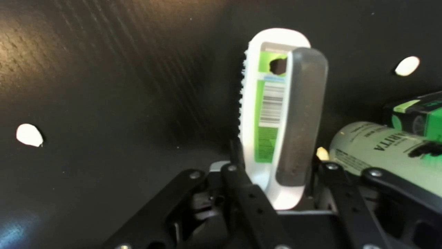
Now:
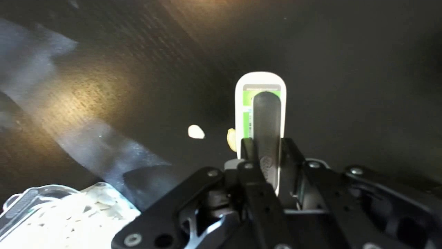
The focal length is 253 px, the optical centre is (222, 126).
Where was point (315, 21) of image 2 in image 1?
[225, 34]
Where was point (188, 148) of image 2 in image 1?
[14, 155]
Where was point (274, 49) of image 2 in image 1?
[167, 53]
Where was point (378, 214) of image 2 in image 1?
on the gripper
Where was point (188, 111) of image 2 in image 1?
[24, 103]
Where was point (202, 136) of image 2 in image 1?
[39, 142]
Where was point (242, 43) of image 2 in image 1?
[126, 32]
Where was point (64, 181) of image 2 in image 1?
out of view
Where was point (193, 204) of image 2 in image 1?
on the gripper
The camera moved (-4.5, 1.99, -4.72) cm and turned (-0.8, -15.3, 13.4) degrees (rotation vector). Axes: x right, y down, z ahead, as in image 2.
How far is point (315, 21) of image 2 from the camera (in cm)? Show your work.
Same point in image 1: (225, 34)
Lens distortion: small
With the camera's turn undone = (225, 34) rotated by (0.8, 15.3, -13.4) degrees = (271, 21)
Parallax in x = 271 - 315 = -44 px
Pixels from centre = 271 - 222 = 49 px
Depth = (focal length · move right - pixels from centre · move ahead) / parallax = (253 · (-4.5) - 49 · (-4.72)) / (-44) = (-1138.5 - (-231.28)) / (-44) = -907.22 / (-44) = 20.6 cm
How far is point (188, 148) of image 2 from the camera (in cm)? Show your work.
Same point in image 1: (14, 155)
Lens distortion: small
With the camera's turn undone = (14, 155) rotated by (0.8, 15.3, -13.4) degrees = (118, 180)
Parallax in x = 118 - 188 = -70 px
Pixels from centre = 118 - 222 = -104 px
Depth = (focal length · move right - pixels from centre · move ahead) / parallax = (253 · (-4.5) - (-104) · (-4.72)) / (-70) = (-1138.5 - 490.88) / (-70) = -1629.38 / (-70) = 23.3 cm
